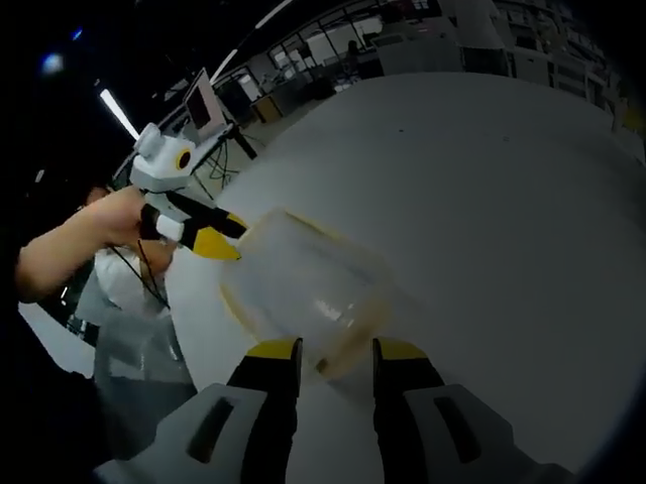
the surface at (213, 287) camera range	13.2 inches
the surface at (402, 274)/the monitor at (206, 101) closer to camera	the surface at (402, 274)
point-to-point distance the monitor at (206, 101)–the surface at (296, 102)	166.1 inches
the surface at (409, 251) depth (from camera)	8.5 inches
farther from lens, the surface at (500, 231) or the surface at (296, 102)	the surface at (296, 102)
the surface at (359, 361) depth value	6.8 inches
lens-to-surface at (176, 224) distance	6.7 inches
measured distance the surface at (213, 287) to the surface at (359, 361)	11.2 inches
